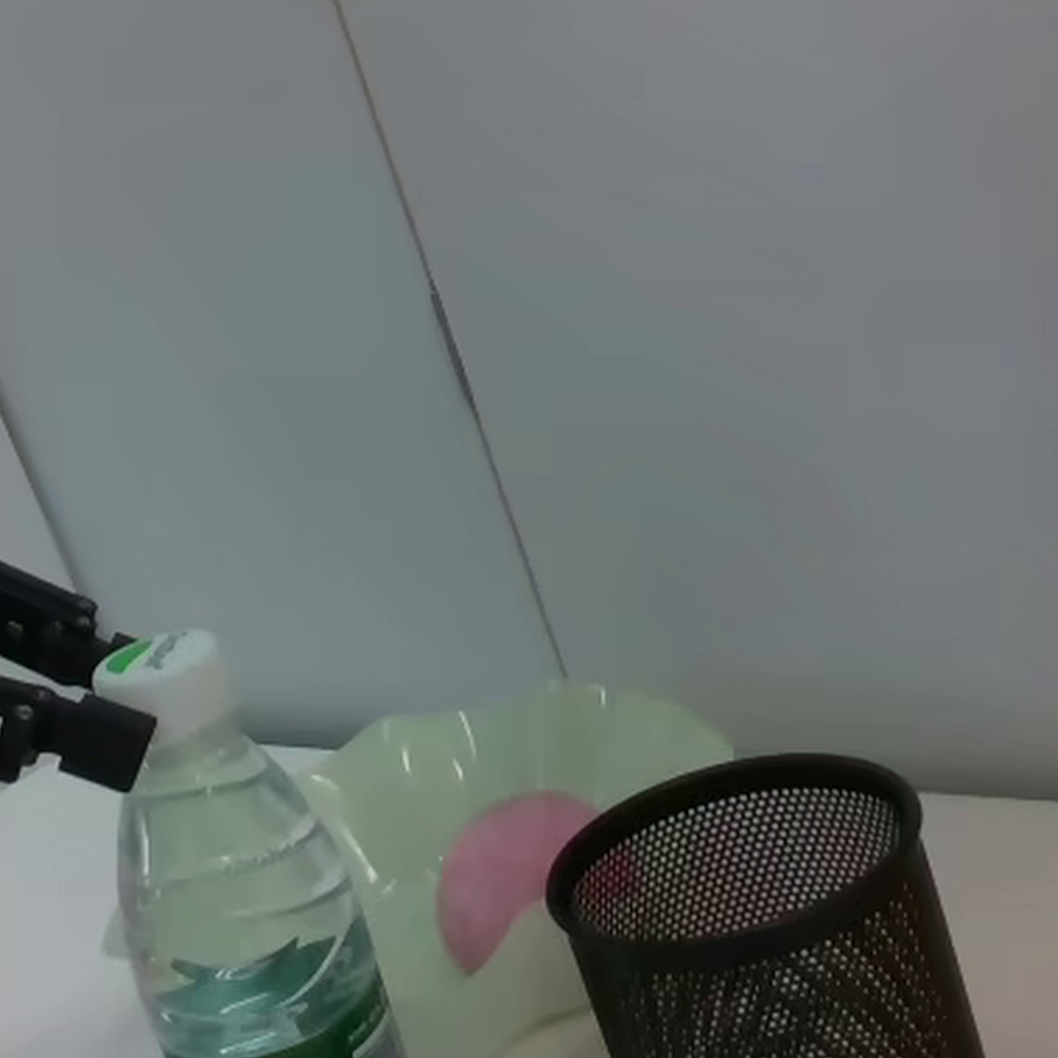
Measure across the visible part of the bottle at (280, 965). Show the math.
True size: about 5.7 cm
Endpoints: (147, 1006), (367, 939)
Size in the image = sqrt((367 - 147)^2 + (1006 - 939)^2) = 230 px
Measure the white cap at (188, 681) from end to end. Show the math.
True size: about 2.6 cm
Endpoints: (122, 704), (225, 669)
Size in the image = sqrt((225 - 122)^2 + (704 - 669)^2) = 109 px
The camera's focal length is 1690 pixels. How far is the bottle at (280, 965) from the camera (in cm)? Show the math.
Depth = focal length * true size / size in the image = 1690 * 5.7 / 230 = 41.9 cm
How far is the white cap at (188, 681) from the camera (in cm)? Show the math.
Depth = focal length * true size / size in the image = 1690 * 2.6 / 109 = 40.3 cm
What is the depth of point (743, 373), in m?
0.567
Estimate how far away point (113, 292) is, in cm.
83.3
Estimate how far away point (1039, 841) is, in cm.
52.8
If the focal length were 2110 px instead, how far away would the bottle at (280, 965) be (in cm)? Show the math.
Depth = focal length * true size / size in the image = 2110 * 5.7 / 230 = 52.3 cm
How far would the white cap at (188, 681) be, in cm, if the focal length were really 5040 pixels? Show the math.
Depth = focal length * true size / size in the image = 5040 * 2.6 / 109 = 120.2 cm
